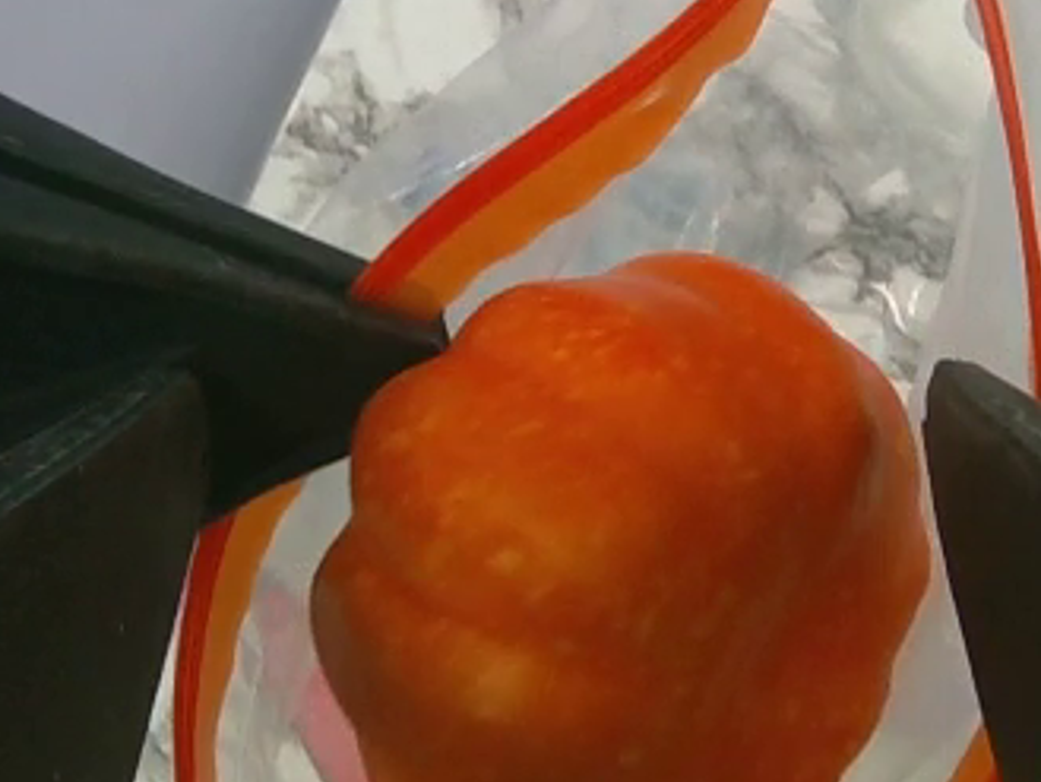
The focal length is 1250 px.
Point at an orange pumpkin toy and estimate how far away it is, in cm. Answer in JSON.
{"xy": [621, 587], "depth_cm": 13.1}
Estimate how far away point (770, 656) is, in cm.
14.5
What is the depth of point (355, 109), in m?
0.607
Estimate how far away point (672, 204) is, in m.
0.458
